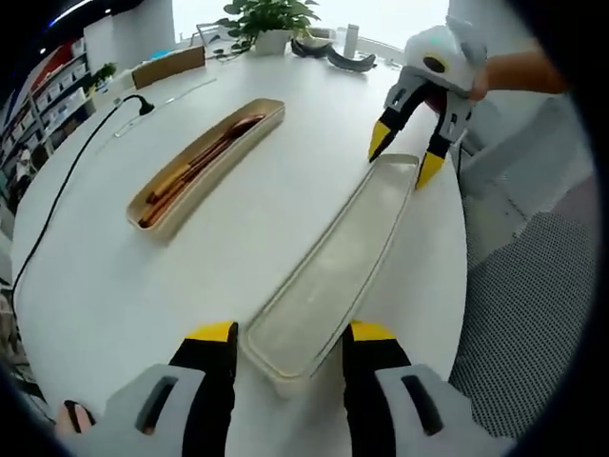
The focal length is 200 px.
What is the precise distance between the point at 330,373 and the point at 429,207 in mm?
194

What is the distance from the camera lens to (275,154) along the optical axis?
210 millimetres

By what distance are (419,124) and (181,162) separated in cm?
42.9

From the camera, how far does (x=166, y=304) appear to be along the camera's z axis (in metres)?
0.120

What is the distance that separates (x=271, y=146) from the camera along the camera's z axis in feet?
0.715

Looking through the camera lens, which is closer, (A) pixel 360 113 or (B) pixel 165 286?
(B) pixel 165 286

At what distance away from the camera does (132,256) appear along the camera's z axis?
0.135m

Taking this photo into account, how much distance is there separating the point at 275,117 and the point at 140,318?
0.864 feet

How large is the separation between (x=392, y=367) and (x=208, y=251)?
0.141 meters

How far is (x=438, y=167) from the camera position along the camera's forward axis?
0.541ft

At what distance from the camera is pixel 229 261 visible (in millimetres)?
143

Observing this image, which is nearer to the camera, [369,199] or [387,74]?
[369,199]

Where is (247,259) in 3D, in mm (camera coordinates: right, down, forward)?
(-36, 21, 145)

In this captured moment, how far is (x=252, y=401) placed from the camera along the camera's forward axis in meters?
0.092

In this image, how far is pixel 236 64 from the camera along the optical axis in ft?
1.619

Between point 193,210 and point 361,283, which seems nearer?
point 361,283

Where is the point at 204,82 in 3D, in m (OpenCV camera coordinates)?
(-0.241, -0.383, 0.374)
